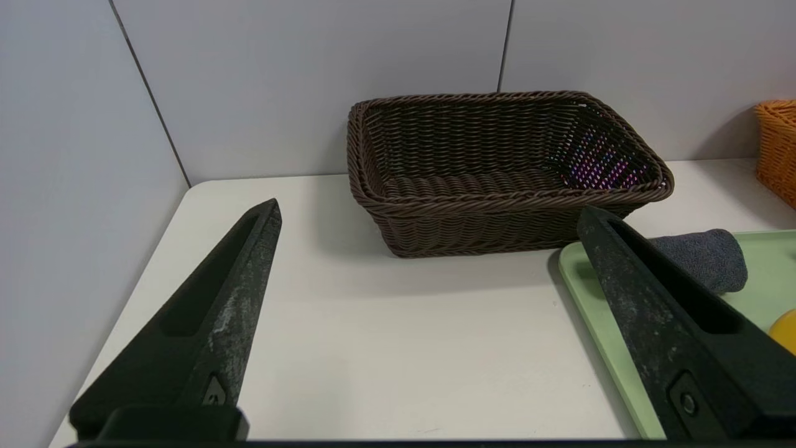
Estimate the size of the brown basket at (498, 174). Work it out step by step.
Physical size ~ 29.5 cm
Edges: (350, 180), (664, 163)
Size in the image = sqrt((664 - 350)**2 + (180 - 163)**2) = 314 px
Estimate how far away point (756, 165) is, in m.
0.526
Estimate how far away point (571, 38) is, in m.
0.445
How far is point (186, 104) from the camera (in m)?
0.463
